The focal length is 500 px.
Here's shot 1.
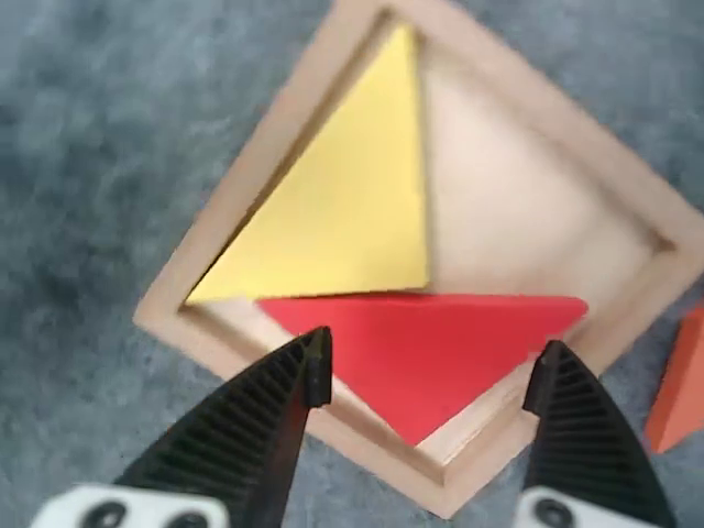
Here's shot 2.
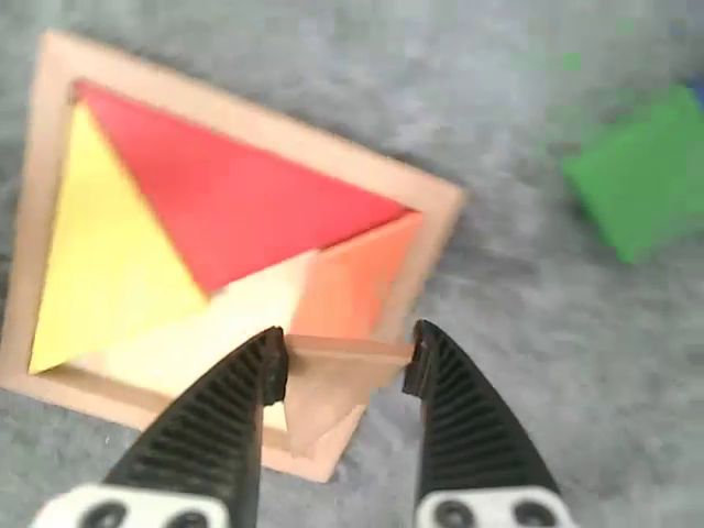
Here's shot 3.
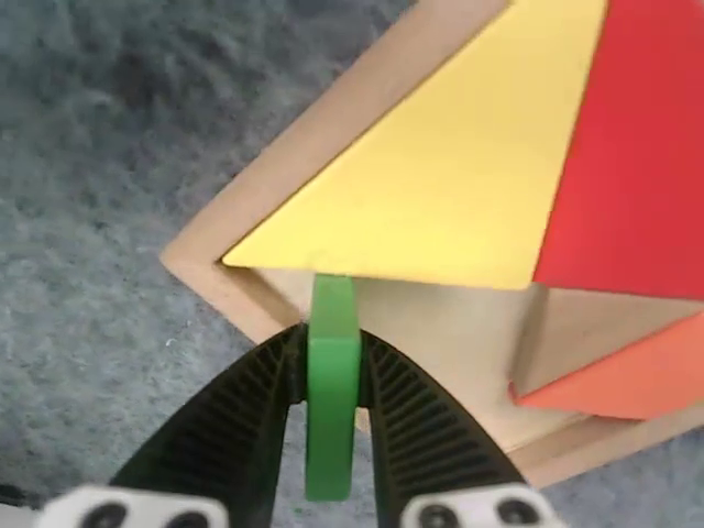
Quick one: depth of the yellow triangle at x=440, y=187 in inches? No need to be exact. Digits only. 4
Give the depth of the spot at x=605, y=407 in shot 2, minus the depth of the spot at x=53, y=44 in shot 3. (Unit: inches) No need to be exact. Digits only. 3
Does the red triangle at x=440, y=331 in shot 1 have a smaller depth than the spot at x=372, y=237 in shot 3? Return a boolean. false
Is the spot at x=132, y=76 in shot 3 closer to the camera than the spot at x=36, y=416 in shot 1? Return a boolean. true
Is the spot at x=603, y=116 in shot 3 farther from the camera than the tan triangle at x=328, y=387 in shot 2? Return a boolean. false
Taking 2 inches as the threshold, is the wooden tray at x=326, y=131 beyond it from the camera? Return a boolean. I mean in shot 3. true
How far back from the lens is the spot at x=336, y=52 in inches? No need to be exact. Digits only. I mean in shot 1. 5
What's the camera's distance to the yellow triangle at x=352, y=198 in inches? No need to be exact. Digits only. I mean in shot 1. 6
